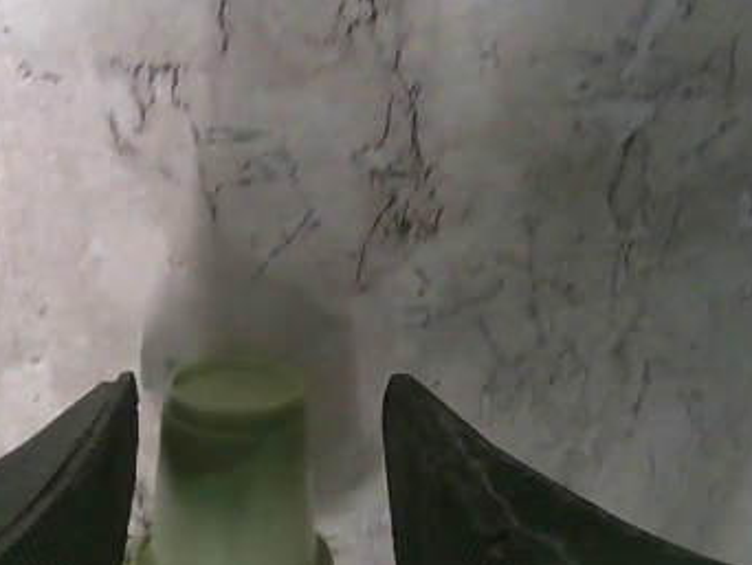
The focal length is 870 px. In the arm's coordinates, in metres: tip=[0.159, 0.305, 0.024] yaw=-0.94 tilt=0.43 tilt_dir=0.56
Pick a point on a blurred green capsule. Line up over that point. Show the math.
Blurred green capsule: pixel (229, 497)
Spot straight below the gripper: (240, 406)
Offset right in the picture: about -0.002 m
Offset up in the picture: about -0.010 m
Picture right, in the arm's axes = (cos(yaw), sin(yaw)) = (cos(-0.94), sin(-0.94)) = (0.590, -0.808)
Picture up, in the arm's axes = (-sin(yaw), cos(yaw)) = (0.808, 0.590)
Move = offset right * picture right + offset up * picture up = -0.002 * (0.590, -0.808) + (-0.010) * (0.808, 0.590) = (-0.009, -0.004) m
Goal = tip + move = (0.159, 0.305) + (-0.009, -0.004) = (0.150, 0.301) m
Distance to move = sqrt((-0.009)^2 + (-0.004)^2) = 0.010 m
Lined up before moving (within 0.02 m)? 0.010 < 0.02, so yes
